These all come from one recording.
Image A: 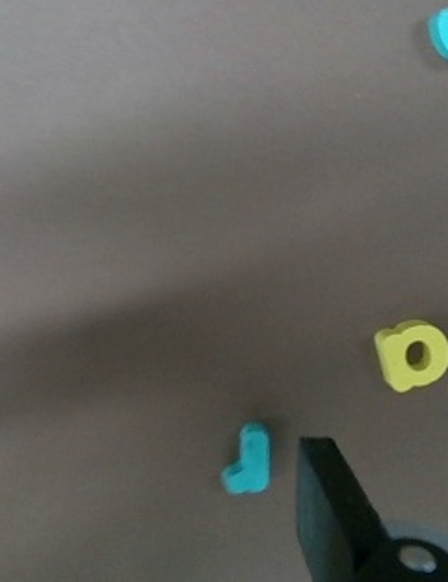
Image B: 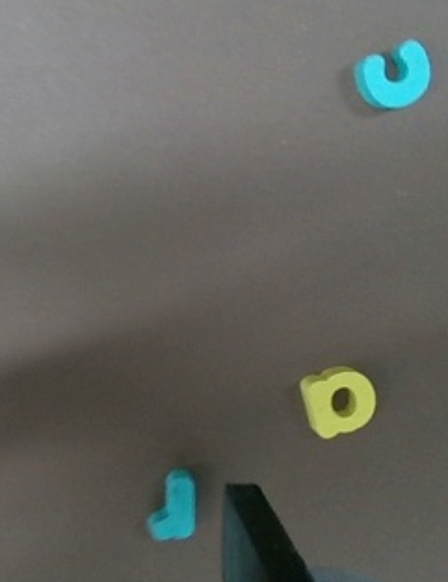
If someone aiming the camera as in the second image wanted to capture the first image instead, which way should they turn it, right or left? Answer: left
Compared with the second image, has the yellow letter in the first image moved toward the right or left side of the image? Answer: right
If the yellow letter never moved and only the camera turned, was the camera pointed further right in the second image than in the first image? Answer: yes
